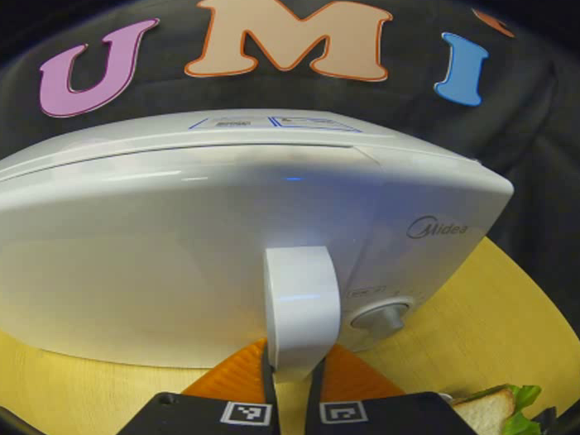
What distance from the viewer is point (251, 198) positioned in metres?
0.077

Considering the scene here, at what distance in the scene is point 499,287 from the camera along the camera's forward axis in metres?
0.325

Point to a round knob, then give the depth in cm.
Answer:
(383, 317), 13.9 cm

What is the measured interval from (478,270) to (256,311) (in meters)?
0.420

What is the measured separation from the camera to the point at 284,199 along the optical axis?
0.078 m

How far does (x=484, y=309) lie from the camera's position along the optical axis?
0.934ft

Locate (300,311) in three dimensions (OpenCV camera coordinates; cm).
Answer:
(0.3, 3.2, 7.6)

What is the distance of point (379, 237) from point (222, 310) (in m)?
0.082

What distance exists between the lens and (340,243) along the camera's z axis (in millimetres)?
94

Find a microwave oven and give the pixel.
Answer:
(161, 229)

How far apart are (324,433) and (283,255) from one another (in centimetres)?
6.8

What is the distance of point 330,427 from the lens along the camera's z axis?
5.4cm

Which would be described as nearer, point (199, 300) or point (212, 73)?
point (199, 300)

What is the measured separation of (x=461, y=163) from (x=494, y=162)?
625mm

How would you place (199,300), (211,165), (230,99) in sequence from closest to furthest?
(211,165) < (199,300) < (230,99)

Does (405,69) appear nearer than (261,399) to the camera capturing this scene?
No

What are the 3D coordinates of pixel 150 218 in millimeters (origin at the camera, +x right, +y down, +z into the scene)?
(-45, -1, 77)

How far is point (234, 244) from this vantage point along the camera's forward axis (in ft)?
0.288

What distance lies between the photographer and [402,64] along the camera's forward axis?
382 mm
